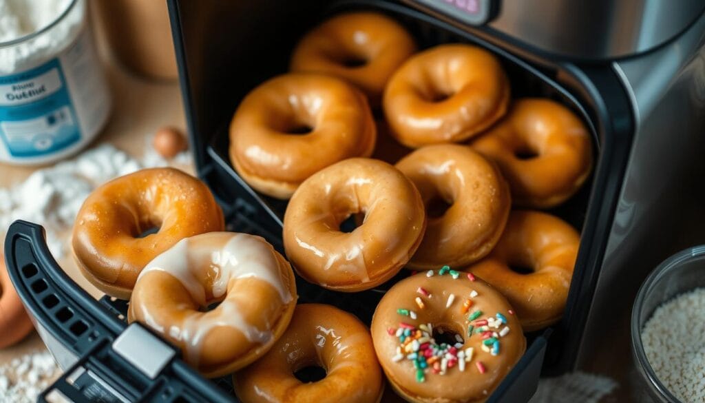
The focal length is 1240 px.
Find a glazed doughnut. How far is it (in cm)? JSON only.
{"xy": [208, 284], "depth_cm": 64.9}
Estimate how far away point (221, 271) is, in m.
0.642
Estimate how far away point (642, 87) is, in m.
0.594
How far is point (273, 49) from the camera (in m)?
0.814
